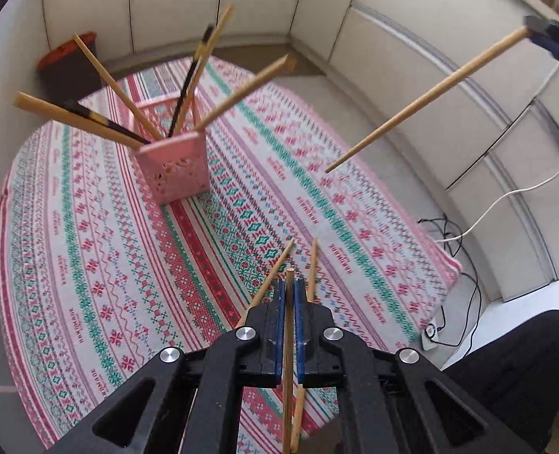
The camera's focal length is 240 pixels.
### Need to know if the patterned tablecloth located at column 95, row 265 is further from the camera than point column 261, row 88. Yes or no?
no

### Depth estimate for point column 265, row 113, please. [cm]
about 36.7 cm

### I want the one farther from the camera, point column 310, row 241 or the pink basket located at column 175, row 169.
point column 310, row 241

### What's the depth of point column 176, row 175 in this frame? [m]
about 0.231 m

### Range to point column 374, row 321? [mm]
about 244 mm

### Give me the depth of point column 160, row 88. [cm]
about 35.5 cm

